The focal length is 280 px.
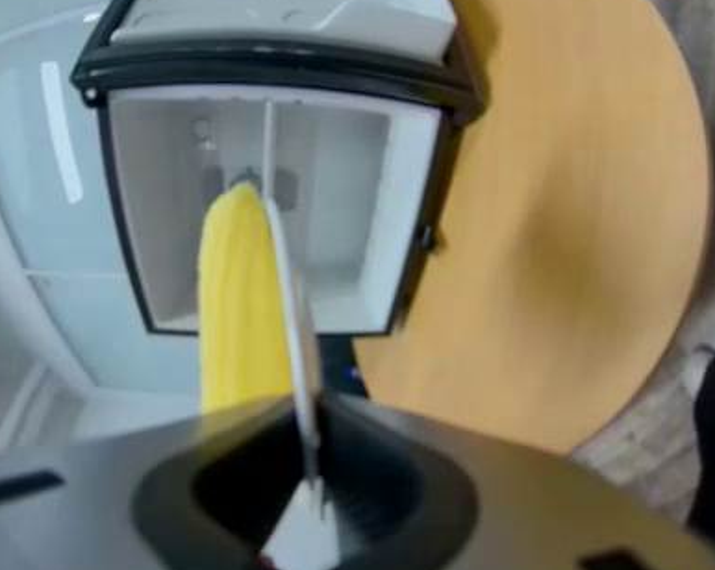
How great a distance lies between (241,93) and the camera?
254mm

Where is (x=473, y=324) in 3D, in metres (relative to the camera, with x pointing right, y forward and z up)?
(0.148, 0.354, -0.052)

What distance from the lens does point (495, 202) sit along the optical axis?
0.308 metres

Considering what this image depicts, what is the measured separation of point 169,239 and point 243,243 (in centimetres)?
40.7

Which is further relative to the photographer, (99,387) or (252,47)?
(99,387)

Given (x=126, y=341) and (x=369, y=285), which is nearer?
(x=369, y=285)

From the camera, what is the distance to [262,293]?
0.387 ft

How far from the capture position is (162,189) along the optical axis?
367 mm

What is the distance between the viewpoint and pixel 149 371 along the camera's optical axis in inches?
57.99

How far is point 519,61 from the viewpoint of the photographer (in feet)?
0.767

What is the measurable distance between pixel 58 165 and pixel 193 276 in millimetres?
932

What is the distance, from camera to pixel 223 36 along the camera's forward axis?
0.612ft

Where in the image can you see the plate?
(286, 284)

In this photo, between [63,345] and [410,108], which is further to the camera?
[63,345]

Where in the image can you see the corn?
(241, 315)

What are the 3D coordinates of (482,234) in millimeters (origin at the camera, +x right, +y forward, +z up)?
(154, 332, 60)

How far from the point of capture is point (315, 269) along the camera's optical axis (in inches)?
24.27

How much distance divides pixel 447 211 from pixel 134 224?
0.446 m

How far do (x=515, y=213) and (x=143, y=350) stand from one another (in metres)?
1.845
